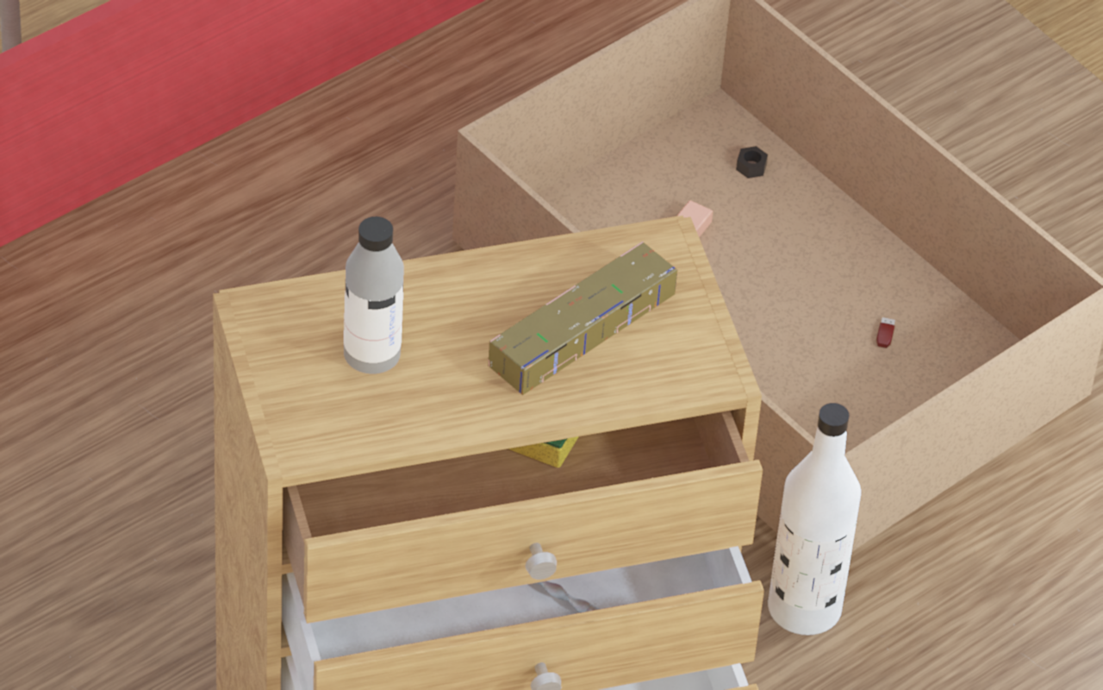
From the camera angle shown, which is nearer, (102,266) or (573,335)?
(573,335)

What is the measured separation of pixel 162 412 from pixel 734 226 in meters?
0.687

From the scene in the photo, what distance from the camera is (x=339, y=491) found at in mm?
3892

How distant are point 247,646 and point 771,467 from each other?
27.10 inches

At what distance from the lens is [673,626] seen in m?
3.869

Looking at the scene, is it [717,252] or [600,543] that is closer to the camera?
[600,543]

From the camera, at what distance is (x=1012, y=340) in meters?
4.727

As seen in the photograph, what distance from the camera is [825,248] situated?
4804 mm

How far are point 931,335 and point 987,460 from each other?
183 mm

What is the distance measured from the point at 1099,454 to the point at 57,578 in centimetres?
111.5

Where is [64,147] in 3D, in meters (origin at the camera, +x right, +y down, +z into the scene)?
(-0.530, -0.214, 4.708)

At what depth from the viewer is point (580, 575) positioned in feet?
13.109

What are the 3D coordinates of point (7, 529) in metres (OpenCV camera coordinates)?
(-0.563, 0.190, 4.480)

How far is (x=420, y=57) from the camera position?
4977 mm

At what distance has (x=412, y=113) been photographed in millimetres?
4916

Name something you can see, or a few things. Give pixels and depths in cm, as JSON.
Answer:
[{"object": "nut", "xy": [750, 167], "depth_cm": 485.8}, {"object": "bottle", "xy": [816, 531], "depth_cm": 432.0}]

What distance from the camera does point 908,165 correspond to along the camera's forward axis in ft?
15.544

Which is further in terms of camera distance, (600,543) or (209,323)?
(209,323)
